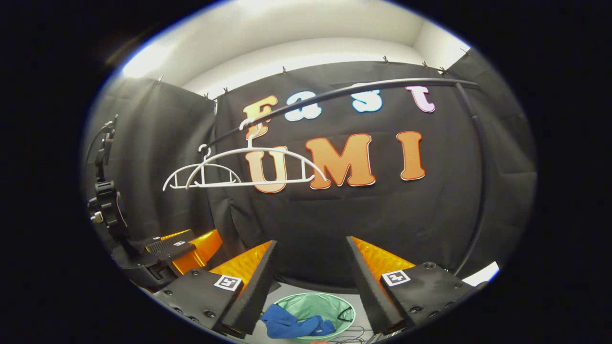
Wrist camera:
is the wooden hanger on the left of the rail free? The hangers there are white and don't look wooden, and they have no clothes on them.
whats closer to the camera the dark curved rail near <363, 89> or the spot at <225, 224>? dark curved rail near <363, 89>
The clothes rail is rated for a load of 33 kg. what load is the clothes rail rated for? 33 kg
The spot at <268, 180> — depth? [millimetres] 1039
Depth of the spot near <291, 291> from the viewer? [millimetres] 1063
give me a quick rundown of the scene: A fisheye view shows gripper jaws in the foreground, with a robot arm or similar device off to the left. Hangers hang from a rail in front of a dark curtain decorated with big cut-out letters. Below, a round container holds some fabric.
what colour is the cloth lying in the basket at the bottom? The cloth is blue.
